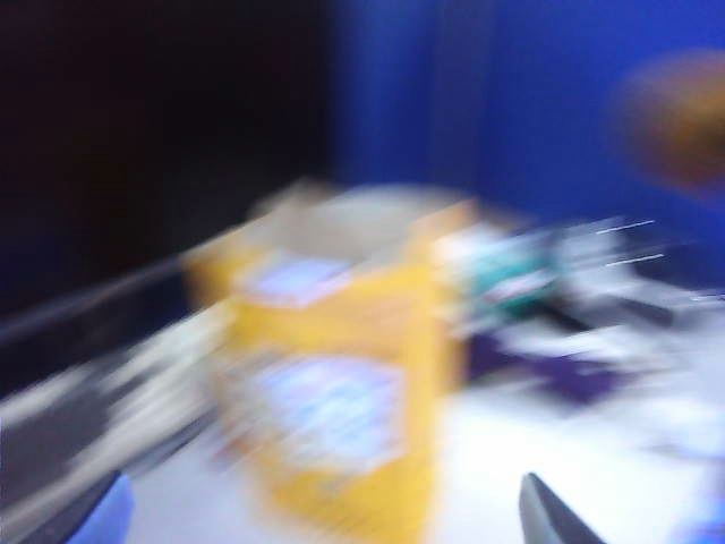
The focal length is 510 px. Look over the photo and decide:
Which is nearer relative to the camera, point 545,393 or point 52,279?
point 52,279

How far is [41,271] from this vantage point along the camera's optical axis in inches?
17.30

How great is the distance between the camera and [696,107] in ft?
0.77

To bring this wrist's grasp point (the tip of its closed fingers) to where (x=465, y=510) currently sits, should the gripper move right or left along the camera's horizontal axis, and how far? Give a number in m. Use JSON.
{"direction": "right", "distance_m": 0.092}

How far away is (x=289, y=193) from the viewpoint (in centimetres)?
59.9

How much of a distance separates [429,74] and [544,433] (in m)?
0.62

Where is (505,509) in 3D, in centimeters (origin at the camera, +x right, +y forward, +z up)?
(11.9, 46.1, -21.1)

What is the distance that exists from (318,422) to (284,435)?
0.04 meters

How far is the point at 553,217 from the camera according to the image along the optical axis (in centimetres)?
87.4

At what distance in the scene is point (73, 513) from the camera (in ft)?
0.26

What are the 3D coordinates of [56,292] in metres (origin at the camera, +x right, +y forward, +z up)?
(-0.278, 0.454, -0.017)

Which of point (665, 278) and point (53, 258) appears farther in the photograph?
point (665, 278)

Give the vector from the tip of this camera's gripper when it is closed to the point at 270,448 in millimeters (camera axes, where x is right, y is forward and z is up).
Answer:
(-71, 311, -100)

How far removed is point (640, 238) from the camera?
74.3 cm

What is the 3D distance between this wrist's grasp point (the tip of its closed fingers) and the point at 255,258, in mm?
239

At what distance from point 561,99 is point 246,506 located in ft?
2.32

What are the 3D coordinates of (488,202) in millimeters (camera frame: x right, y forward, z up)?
(217, 956, 132)

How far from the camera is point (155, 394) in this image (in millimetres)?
555

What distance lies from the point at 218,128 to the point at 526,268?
39.0cm

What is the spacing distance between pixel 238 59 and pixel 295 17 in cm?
8.0

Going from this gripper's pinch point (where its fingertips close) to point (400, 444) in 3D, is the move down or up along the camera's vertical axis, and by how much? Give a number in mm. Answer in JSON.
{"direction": "down", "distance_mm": 80}

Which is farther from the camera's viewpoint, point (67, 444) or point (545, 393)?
point (545, 393)

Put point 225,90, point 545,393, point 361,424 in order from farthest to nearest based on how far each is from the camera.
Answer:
point 545,393 → point 225,90 → point 361,424

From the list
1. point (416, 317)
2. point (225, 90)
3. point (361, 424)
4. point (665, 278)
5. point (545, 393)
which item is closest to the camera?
point (416, 317)

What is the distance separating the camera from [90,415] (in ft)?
1.74

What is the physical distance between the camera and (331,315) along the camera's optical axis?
0.32 metres

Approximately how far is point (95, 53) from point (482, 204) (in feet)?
2.31
